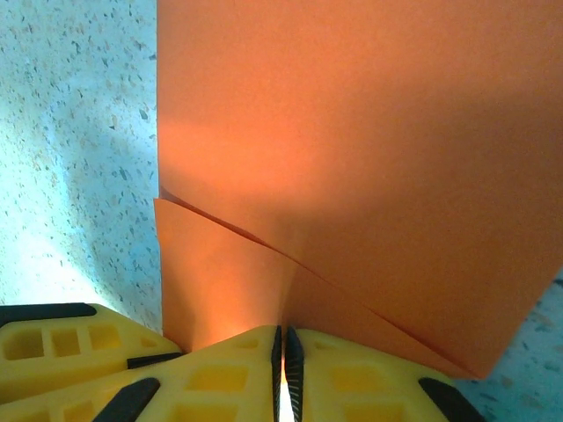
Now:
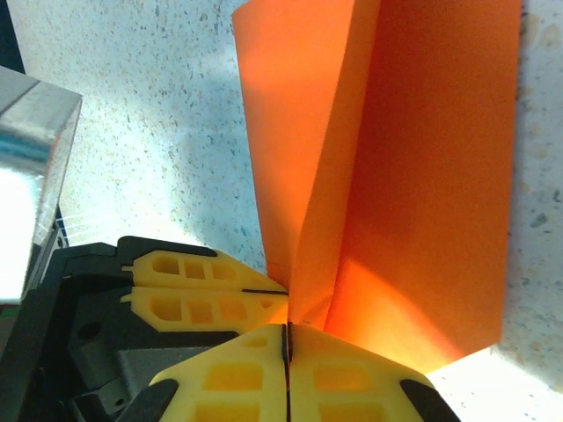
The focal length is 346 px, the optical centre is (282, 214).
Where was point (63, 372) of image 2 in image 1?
out of view
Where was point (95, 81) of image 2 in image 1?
out of view
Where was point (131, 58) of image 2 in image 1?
out of view
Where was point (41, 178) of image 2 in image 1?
out of view
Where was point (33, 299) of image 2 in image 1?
out of view
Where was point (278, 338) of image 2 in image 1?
on the gripper
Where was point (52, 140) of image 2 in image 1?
out of view
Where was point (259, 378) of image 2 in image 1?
on the gripper
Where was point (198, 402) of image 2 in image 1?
on the gripper
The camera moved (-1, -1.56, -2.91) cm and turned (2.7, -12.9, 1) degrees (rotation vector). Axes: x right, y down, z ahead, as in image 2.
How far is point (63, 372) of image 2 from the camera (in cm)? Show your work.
Same point in image 1: out of view, so can't triangulate
Depth by eye ≈ 9.8 cm
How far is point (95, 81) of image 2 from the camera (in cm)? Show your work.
Same point in image 1: out of view, so can't triangulate
Depth by eye ≈ 26.9 cm
